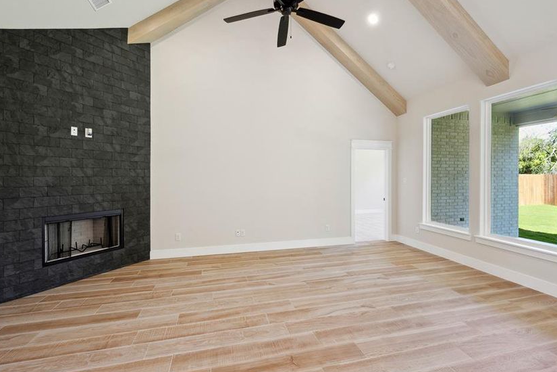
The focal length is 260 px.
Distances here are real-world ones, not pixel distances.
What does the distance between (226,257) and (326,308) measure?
84.3 inches

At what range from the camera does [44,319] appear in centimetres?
244

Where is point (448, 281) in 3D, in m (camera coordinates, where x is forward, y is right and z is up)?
(3.43, 2.21, -1.23)

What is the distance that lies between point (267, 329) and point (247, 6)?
194 inches

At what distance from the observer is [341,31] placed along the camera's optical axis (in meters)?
4.50

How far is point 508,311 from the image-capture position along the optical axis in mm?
2676

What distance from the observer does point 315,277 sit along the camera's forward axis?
3.51 metres

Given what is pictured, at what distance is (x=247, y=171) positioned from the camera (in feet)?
15.1

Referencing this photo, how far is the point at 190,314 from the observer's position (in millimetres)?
2559

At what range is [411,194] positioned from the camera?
5140mm

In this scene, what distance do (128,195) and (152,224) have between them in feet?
2.03

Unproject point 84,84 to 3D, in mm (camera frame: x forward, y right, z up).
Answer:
(3305, -2549, 1338)

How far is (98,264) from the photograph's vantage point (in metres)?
3.56

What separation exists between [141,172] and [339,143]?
3597 mm

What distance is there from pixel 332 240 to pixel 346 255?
64cm

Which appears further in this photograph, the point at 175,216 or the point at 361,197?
the point at 361,197

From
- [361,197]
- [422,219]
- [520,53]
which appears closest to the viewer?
[520,53]

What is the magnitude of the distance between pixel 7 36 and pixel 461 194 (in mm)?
6316

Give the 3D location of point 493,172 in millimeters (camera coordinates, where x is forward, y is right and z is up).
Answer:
(3809, 3127, 207)

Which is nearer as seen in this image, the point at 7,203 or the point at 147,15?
the point at 7,203

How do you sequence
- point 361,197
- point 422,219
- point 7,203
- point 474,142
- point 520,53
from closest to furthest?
point 7,203 → point 520,53 → point 474,142 → point 422,219 → point 361,197

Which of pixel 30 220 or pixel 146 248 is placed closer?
pixel 30 220

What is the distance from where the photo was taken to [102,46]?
347 cm
